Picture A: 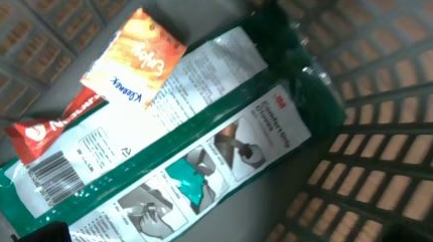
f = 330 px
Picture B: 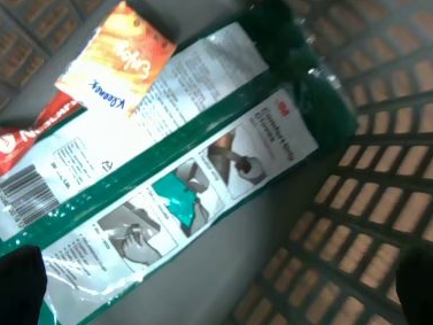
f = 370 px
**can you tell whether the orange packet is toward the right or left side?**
Left

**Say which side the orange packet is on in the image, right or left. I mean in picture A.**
Left

